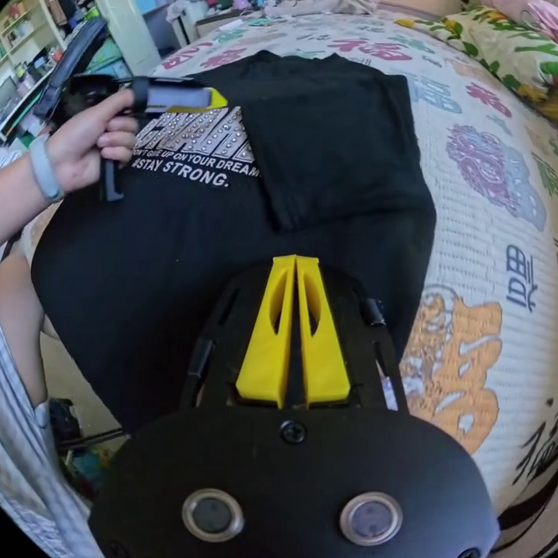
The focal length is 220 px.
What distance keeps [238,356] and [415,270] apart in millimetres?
146

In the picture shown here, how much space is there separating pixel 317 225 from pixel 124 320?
207 millimetres

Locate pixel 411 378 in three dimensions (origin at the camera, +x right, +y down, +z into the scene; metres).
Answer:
(0.096, 0.075, 0.134)

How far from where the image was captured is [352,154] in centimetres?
18.8

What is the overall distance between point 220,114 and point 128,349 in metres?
0.312

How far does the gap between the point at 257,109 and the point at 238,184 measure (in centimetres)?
13.0

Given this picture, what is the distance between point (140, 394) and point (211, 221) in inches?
6.96

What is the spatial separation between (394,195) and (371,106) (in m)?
0.155

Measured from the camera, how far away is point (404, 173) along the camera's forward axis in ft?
0.563

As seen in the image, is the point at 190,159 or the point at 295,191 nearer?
the point at 295,191

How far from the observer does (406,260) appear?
0.151 meters

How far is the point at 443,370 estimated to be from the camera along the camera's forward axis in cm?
13.0

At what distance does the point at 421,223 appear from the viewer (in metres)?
0.158

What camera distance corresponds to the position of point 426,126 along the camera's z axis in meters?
0.195

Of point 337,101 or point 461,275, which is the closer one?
point 461,275

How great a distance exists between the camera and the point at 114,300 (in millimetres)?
195

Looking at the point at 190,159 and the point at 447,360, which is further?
the point at 190,159

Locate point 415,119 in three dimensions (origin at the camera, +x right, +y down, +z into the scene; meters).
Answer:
(0.174, -0.206, 0.200)

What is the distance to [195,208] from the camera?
202 millimetres

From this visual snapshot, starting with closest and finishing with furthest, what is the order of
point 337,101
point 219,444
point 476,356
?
1. point 219,444
2. point 476,356
3. point 337,101

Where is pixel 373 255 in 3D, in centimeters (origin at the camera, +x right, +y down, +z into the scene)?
(7.2, -1.8, 15.7)

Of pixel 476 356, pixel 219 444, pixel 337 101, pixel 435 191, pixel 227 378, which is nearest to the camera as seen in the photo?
pixel 219 444

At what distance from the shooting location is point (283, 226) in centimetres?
17.6
